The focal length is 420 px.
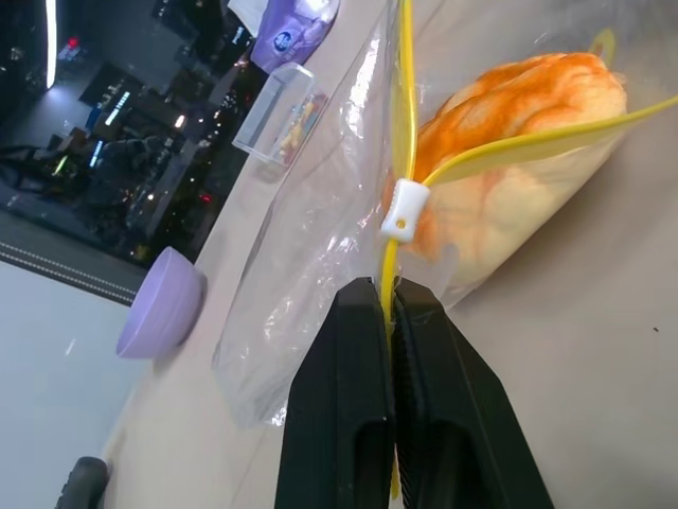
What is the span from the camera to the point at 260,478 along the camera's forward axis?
22.5 centimetres

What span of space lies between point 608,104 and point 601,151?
0.013m

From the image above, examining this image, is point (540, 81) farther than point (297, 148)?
No

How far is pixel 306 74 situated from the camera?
0.493 m

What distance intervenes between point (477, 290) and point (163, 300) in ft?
1.207

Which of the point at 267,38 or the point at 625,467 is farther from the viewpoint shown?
the point at 267,38

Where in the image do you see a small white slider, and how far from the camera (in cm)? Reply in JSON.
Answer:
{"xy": [399, 209], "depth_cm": 8.1}

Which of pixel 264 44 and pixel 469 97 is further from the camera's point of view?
pixel 264 44

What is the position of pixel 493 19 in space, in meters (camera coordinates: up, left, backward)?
(0.138, -0.089, -0.239)

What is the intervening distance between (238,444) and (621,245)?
234 mm

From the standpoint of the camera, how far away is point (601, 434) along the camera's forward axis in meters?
0.104

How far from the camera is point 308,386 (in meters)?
0.066

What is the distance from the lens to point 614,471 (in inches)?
3.89

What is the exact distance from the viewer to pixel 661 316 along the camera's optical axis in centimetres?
10.5

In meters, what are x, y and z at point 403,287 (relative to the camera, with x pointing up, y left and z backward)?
(-0.006, -0.013, -0.085)

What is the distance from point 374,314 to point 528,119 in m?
0.094

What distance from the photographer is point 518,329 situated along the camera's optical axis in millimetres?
136

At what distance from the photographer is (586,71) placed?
128mm
